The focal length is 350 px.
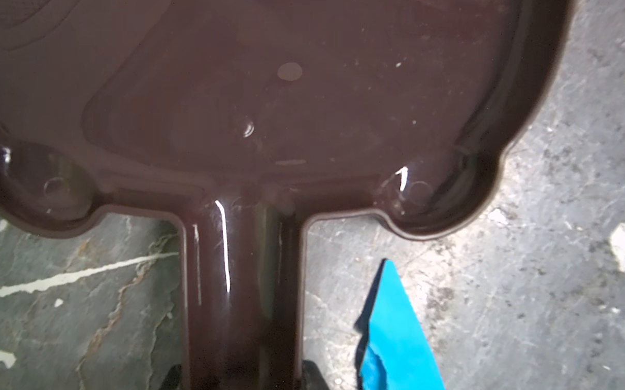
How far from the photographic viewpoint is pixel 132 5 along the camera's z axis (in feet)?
0.277

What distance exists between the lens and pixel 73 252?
0.279ft

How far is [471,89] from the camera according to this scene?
10.7 centimetres

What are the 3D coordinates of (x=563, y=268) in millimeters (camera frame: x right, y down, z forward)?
(71, 20, 117)

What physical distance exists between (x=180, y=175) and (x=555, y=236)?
0.357 ft

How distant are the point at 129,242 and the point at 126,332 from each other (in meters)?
0.023

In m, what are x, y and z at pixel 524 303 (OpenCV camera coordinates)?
(0.060, 0.029, 0.115)

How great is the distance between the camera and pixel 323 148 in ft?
0.317

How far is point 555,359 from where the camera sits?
117 millimetres

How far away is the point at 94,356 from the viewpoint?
87 millimetres

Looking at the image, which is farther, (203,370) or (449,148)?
(449,148)

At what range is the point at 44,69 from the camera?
0.259ft

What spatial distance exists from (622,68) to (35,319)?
0.182m

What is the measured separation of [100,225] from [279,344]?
0.057 metres

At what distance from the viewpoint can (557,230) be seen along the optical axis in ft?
0.384

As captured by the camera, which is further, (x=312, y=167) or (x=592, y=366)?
(x=592, y=366)

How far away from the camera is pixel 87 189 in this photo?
8.2 centimetres

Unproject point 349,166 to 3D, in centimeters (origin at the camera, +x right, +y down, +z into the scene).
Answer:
(0.9, -0.7, 9.8)

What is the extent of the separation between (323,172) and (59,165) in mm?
70

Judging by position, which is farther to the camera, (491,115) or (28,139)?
(491,115)

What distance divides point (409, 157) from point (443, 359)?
0.182 ft
